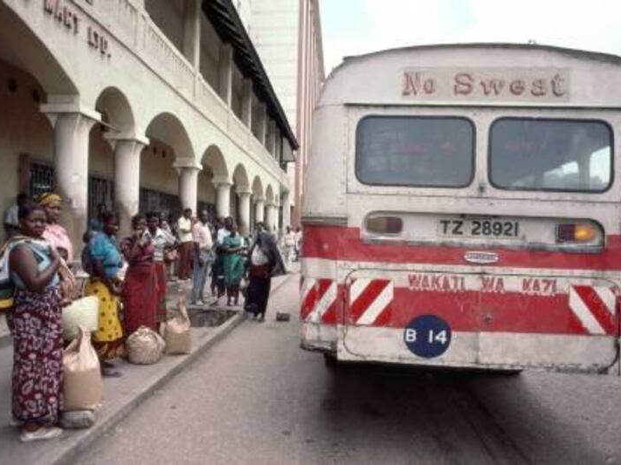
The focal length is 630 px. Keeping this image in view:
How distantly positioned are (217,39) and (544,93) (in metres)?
17.5

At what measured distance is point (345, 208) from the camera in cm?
485

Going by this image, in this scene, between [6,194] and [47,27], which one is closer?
[47,27]

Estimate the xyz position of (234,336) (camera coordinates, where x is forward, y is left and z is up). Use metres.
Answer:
(9.31, 1.13, -1.54)

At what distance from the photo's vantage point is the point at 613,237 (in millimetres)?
4588

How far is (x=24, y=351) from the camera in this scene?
4142 millimetres

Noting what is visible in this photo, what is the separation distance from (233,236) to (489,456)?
7875mm

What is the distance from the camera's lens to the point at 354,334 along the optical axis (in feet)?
15.6

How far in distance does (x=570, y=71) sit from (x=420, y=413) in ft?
10.2

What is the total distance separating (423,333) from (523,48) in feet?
7.36

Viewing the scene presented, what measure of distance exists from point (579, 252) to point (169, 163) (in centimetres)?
1714

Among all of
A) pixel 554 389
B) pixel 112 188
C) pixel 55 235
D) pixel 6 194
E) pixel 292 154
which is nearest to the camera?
pixel 55 235

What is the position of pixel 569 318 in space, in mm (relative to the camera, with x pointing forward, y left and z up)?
(4558, -1857, -621)

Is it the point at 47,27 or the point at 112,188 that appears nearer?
the point at 47,27

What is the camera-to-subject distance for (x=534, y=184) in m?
4.71

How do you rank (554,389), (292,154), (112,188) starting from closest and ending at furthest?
(554,389) < (112,188) < (292,154)

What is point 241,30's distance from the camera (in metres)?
17.8

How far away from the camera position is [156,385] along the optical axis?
5944 mm

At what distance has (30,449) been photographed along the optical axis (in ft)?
13.2

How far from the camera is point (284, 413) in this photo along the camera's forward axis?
17.9ft

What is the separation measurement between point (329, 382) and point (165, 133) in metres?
11.4

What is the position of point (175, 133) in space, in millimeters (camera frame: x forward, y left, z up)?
(14906, 3224, 2370)

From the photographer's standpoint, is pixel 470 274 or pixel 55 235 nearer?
pixel 470 274
